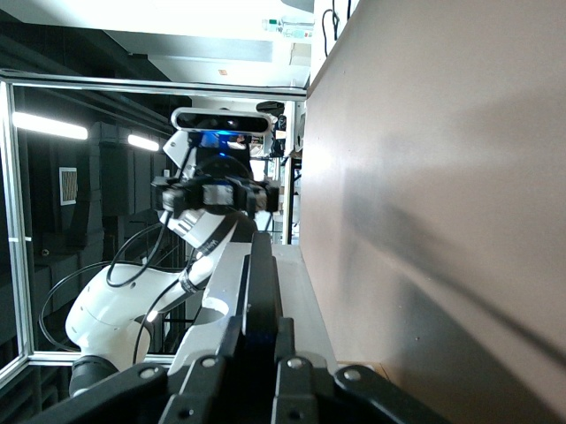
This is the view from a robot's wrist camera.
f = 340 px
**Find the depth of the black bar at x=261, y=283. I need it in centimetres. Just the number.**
19.3

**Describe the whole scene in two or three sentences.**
Black gripper parts reach up from the bottom of the view, beside a large plain beige surface that fills the right side. On the left, a white robot arm with black cables and a camera-like device stands in front of a metal frame. Behind the frame is a dark area with bright, elongated lights.

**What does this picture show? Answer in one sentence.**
It shows a close view past black gripper hardware toward a white robotic arm and a metal frame, with a smooth beige surface on the right.

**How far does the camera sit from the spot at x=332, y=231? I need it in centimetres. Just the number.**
74.7

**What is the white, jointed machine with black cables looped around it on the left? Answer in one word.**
Robot

